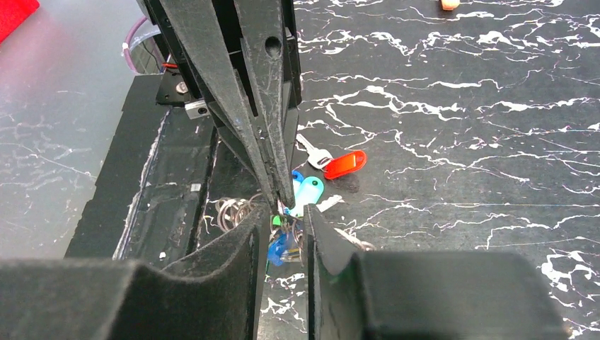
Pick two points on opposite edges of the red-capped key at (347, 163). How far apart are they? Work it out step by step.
Physical size ~ 4.7 cm
Opposite edges: (324, 173), (366, 156)
Size in the image = sqrt((366 - 324)**2 + (173 - 156)**2) = 45 px
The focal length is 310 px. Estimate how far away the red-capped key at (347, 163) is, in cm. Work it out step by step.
Depth = focal length * physical size / size in the image = 310 * 4.7 / 45 = 32.4 cm
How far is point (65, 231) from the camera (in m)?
0.303
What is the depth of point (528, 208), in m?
0.290
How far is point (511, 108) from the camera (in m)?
0.352
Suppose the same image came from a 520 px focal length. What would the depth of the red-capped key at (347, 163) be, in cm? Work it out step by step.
Depth = focal length * physical size / size in the image = 520 * 4.7 / 45 = 54.3 cm
